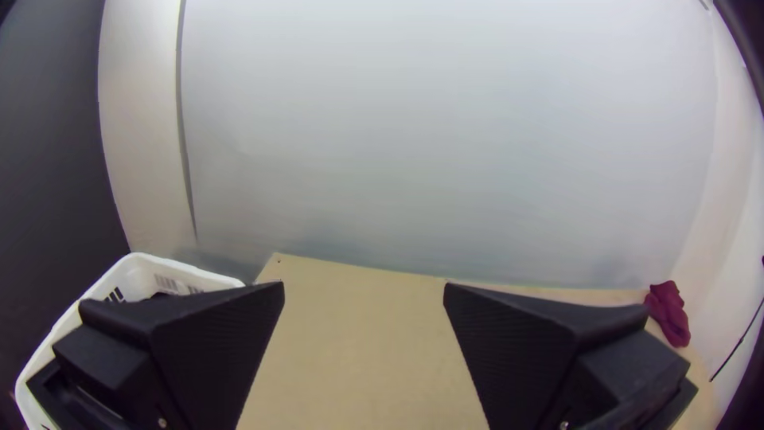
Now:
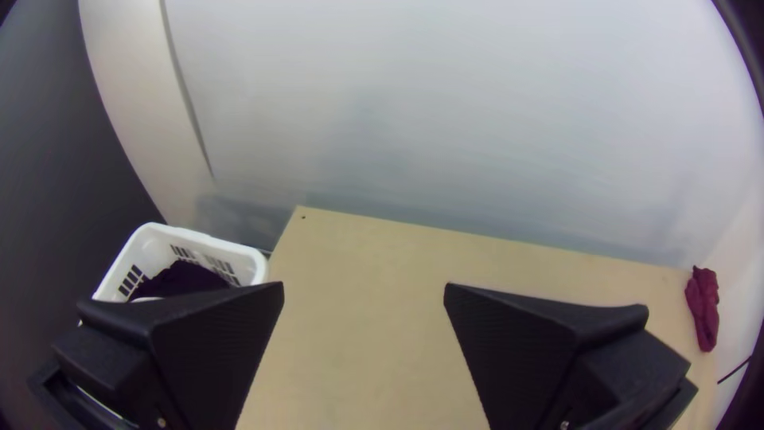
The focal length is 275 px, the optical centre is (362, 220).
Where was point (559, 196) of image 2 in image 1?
[501, 241]
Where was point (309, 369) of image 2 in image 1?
[283, 372]
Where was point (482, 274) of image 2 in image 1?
[434, 301]
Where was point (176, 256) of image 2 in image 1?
[158, 287]
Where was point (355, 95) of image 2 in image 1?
[328, 162]
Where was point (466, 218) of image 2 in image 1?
[421, 269]
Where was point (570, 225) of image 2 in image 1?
[516, 268]
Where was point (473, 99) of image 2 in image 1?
[421, 163]
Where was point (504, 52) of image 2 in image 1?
[445, 123]
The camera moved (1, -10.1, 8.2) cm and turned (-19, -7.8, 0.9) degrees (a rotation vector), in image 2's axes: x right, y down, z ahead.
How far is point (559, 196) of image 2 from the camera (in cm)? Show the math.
Same point in image 1: (501, 241)
Lens distortion: too large to triangulate
Depth ≈ 48.7 cm
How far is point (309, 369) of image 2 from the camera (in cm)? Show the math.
Same point in image 1: (283, 372)
Lens distortion: too large to triangulate
Depth ≈ 31.8 cm
